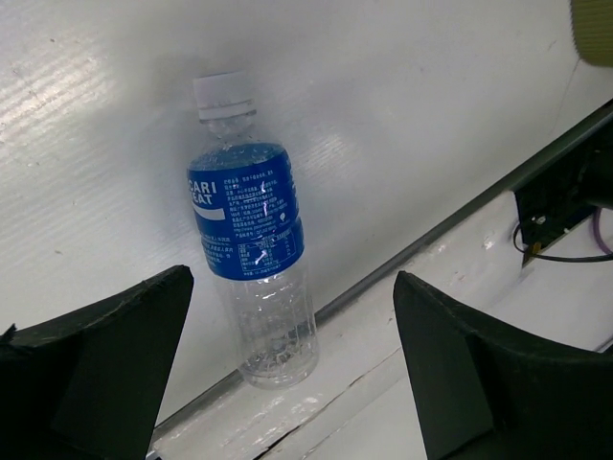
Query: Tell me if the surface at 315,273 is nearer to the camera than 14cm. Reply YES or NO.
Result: NO
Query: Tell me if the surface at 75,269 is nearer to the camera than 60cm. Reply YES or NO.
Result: YES
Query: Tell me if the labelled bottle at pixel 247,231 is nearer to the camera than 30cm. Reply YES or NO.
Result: YES
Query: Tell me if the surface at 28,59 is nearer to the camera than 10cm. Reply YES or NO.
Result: NO
